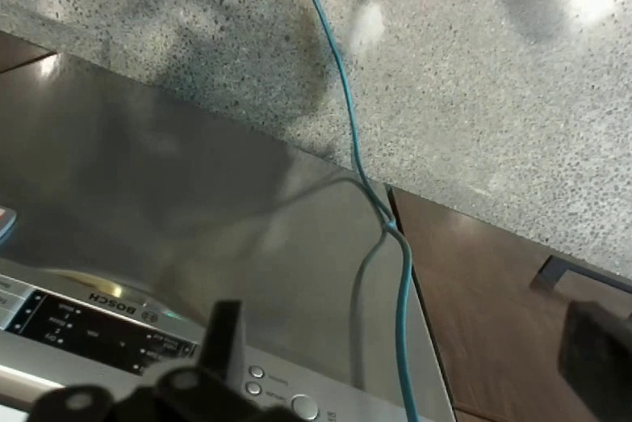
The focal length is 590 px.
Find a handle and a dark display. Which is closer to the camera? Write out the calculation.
Handle: pixel (555, 267), depth ≈ 94.7 cm
Dark display: pixel (68, 326), depth ≈ 40.5 cm
Compare the depths: 40.5 < 94.7
Answer: dark display
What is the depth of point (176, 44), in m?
1.033
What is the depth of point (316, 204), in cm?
84.8
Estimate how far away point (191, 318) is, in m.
0.490
